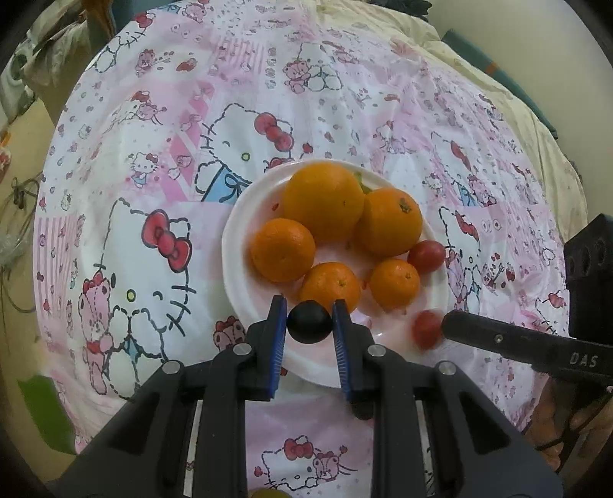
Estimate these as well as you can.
measured depth of the spot at x=297, y=197: 163 mm
sensor-to-spot at x=225, y=136 distance: 201 mm
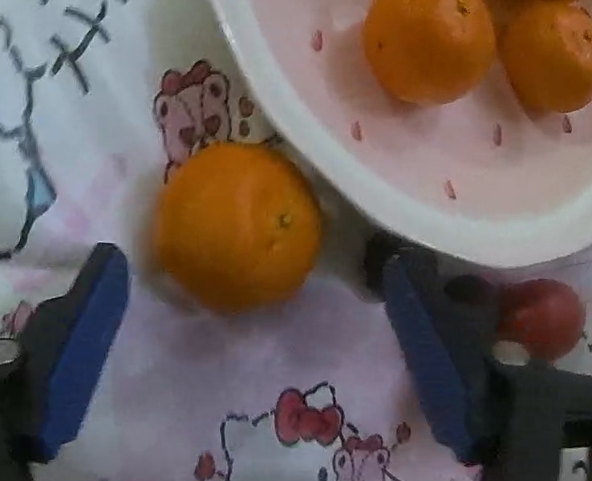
measured depth of the spot at x=475, y=76: 138 mm
sensor-to-spot at x=184, y=31 distance: 132 mm
